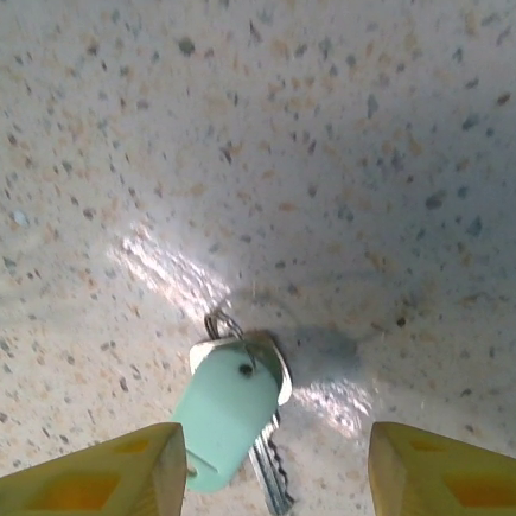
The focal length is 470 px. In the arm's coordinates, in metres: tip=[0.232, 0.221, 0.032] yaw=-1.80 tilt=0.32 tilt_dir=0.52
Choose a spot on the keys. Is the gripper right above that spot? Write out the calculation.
Keys: at (233, 421)
Spot straight below the gripper: (296, 393)
Gap right in the image: about -0.016 m
Gap up in the image: about -0.007 m
Image right, in the arm's axes = (cos(yaw), sin(yaw)) = (cos(-1.80), sin(-1.80)) = (-0.227, -0.974)
Image up, in the arm's axes = (-sin(yaw), cos(yaw)) = (0.974, -0.227)
Move = gap right * image right + gap up * image up = -0.016 * (-0.227, -0.974) + (-0.007) * (0.974, -0.227) = (-0.003, 0.017) m
Goal = tip + move = (0.232, 0.221) + (-0.003, 0.017) = (0.229, 0.238) m
Distance to move = sqrt((-0.003)^2 + 0.017^2) = 0.017 m
Lined up (within 0.02 m)? 0.017 < 0.02, so yes
